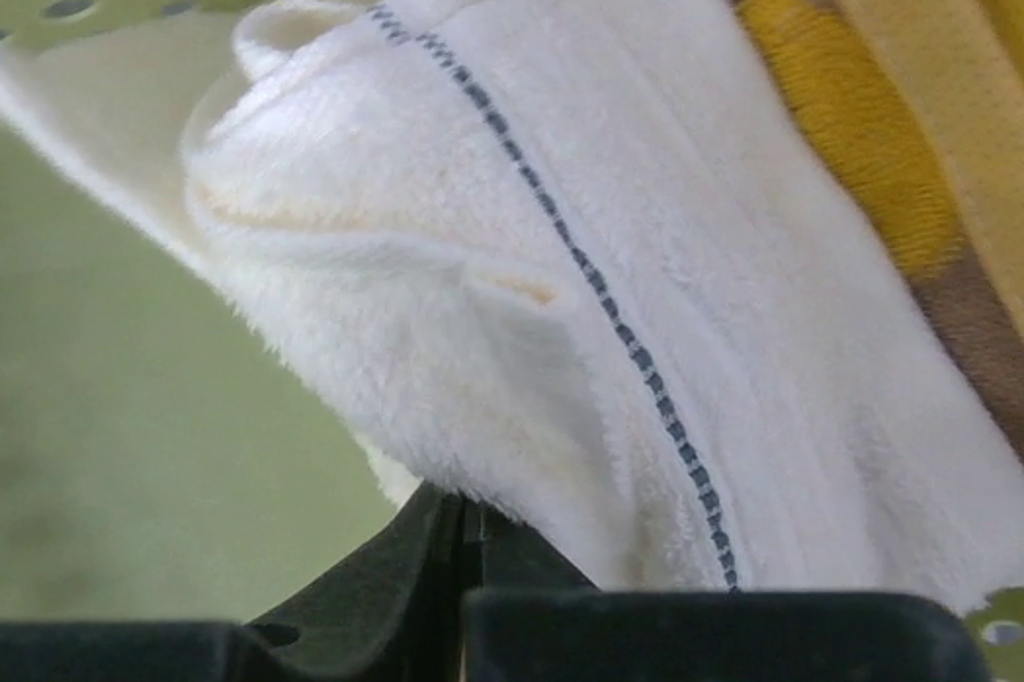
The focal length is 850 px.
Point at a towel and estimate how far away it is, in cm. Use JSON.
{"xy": [532, 235], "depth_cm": 12.1}
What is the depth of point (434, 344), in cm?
12.1
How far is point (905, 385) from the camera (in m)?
0.138
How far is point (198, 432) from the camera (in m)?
0.187
